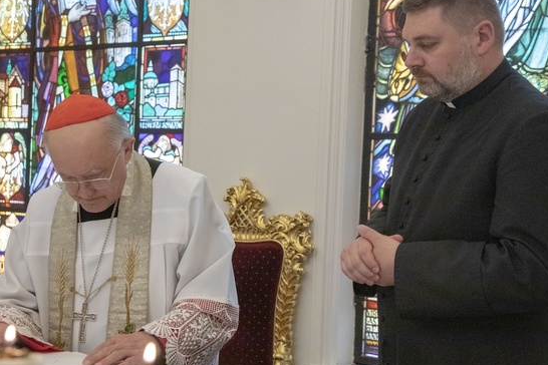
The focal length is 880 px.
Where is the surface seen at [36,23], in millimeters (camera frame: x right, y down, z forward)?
(-1716, -1150, 6325)

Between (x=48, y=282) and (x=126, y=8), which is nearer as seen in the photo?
(x=48, y=282)

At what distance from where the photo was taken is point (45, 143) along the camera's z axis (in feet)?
10.3

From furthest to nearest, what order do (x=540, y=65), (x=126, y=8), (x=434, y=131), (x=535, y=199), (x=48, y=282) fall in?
1. (x=126, y=8)
2. (x=540, y=65)
3. (x=48, y=282)
4. (x=434, y=131)
5. (x=535, y=199)

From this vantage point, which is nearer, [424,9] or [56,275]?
[424,9]

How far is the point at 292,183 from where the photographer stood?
493 cm

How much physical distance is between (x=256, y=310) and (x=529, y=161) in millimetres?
2291

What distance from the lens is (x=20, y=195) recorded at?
631cm

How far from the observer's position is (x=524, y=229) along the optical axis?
2262 millimetres

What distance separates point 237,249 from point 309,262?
52cm

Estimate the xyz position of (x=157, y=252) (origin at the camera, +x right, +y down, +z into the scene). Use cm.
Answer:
(-44, 26, 327)

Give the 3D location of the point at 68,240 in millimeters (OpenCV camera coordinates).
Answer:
(-773, 217, 3291)

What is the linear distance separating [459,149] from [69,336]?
156 cm

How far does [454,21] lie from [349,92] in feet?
7.66

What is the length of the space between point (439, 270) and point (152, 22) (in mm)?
3882

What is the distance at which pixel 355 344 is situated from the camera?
495cm

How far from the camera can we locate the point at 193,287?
312cm

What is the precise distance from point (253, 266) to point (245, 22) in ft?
4.98

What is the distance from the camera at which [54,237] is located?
331cm

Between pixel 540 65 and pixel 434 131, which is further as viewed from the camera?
pixel 540 65

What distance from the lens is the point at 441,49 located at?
250cm

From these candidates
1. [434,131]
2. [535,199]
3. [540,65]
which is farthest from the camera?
[540,65]

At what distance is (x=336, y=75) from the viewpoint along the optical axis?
15.8ft
